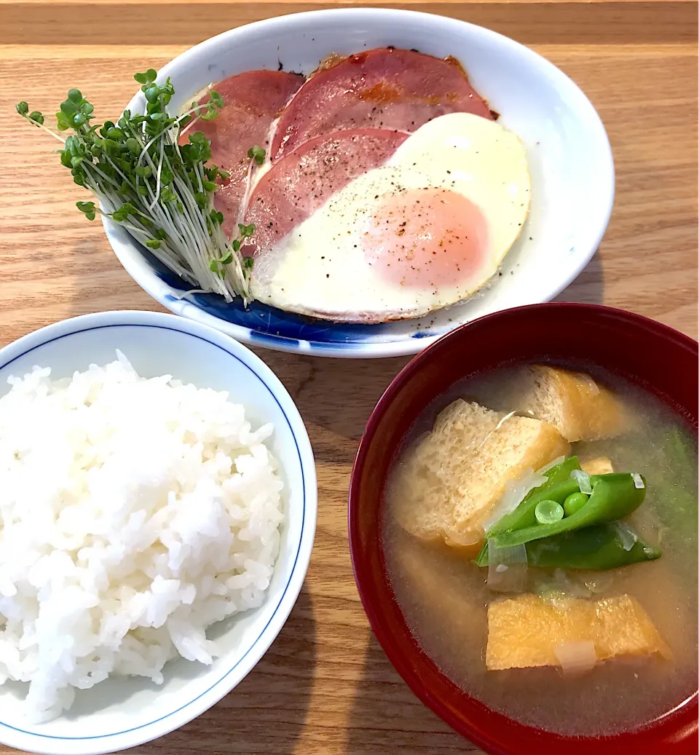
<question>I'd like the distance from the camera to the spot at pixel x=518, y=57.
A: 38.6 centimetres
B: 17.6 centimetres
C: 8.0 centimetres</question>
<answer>A</answer>
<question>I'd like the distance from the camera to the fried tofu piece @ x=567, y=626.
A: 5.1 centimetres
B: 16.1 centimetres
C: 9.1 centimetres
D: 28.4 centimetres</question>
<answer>D</answer>
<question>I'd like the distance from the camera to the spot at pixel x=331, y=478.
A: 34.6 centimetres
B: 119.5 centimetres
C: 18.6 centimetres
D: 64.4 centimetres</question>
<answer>A</answer>
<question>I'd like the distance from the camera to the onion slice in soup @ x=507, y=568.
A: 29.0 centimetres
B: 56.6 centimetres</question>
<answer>A</answer>
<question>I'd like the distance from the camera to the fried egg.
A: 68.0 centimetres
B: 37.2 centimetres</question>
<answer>B</answer>
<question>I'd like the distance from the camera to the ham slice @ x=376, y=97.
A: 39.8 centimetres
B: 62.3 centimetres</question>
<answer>A</answer>
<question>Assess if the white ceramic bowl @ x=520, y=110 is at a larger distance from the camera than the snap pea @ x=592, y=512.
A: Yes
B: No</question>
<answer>A</answer>
